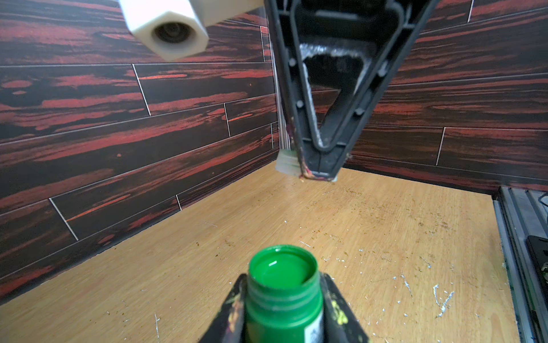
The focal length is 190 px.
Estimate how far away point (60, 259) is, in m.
0.419
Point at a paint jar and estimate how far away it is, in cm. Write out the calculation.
Pixel: (278, 315)
Opposite edges: (247, 293), (321, 293)
Size in pixels = 321 − 247 = 74 px
True size ≈ 2.6 cm
Depth = focal length × true size / size in pixels = 190 × 2.6 / 74 = 6.7 cm
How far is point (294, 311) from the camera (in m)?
0.061
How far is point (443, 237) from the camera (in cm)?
38.5
